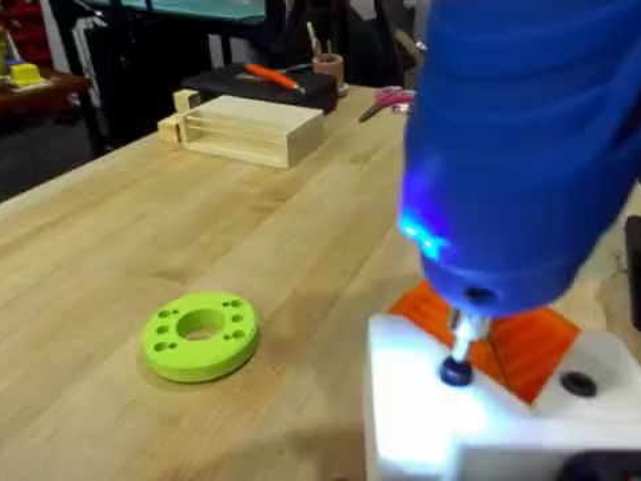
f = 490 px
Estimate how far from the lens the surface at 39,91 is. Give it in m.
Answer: About 1.401 meters
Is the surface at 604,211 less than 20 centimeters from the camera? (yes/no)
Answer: Yes
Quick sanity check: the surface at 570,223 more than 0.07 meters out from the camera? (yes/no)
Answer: Yes
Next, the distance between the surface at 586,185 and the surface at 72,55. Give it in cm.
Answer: About 287.4 centimeters
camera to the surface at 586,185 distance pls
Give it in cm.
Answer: About 10.0 centimeters
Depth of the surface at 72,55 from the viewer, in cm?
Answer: About 250.3 centimeters
